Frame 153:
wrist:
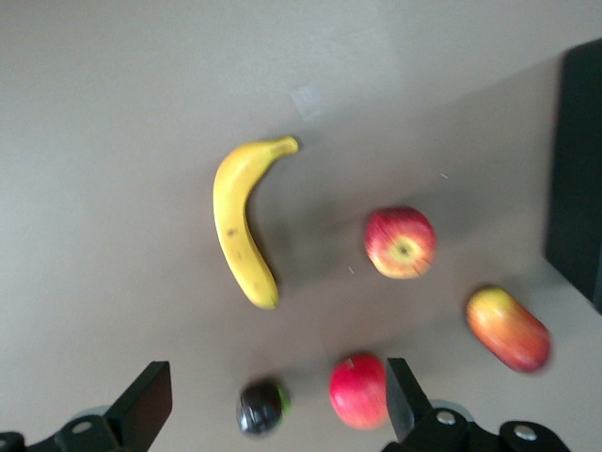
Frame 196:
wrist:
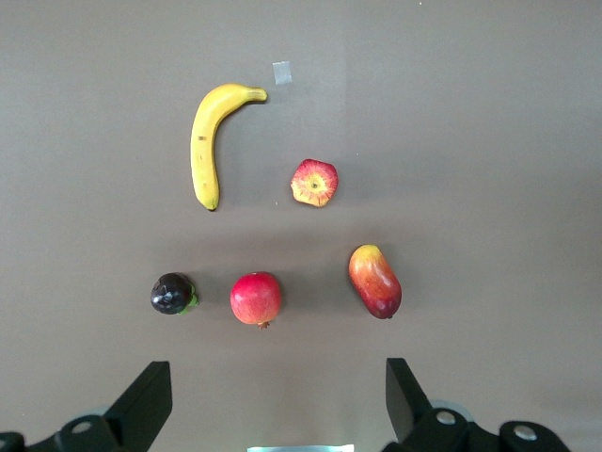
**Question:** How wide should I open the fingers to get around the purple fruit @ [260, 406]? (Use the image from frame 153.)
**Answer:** 6 cm

